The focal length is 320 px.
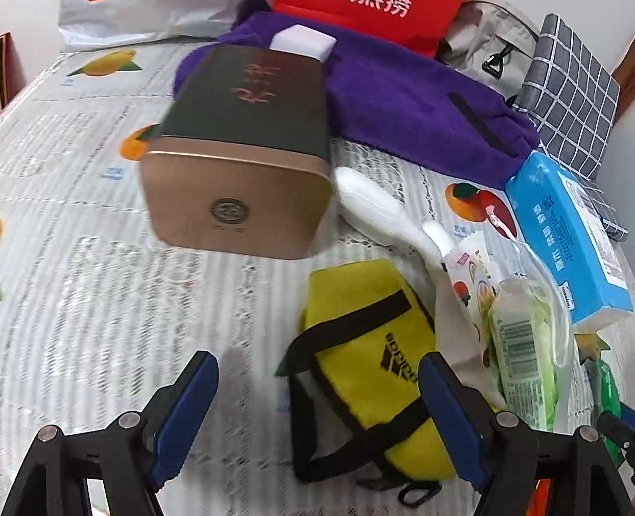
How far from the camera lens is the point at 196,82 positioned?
13.3 centimetres

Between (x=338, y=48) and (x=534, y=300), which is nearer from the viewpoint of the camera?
(x=534, y=300)

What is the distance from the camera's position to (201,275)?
0.485ft

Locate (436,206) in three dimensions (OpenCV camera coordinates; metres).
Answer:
(0.090, -0.040, 0.225)

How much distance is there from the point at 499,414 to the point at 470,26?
0.492 metres

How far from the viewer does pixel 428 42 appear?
0.332 meters

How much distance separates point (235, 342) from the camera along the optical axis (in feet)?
0.443

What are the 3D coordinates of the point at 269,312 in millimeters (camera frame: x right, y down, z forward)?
(-23, 26, 147)

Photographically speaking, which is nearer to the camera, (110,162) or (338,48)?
(110,162)

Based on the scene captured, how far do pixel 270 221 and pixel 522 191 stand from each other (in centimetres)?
24.4

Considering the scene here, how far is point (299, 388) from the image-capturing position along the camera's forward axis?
0.129 meters

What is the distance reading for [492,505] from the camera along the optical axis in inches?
1.60

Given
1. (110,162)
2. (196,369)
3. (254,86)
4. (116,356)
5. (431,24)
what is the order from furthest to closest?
(431,24)
(110,162)
(254,86)
(116,356)
(196,369)

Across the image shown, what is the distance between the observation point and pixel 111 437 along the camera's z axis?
58 millimetres

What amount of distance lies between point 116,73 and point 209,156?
24.2cm

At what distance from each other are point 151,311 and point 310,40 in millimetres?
286

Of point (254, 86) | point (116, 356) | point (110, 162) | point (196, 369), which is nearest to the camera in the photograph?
point (196, 369)

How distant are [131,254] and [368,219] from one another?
121 mm

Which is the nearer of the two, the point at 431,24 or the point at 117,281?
the point at 117,281

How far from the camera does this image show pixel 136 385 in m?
0.111

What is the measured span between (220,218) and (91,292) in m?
0.077

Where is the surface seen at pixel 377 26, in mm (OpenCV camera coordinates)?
(75, -298, 317)

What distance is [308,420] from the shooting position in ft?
0.399
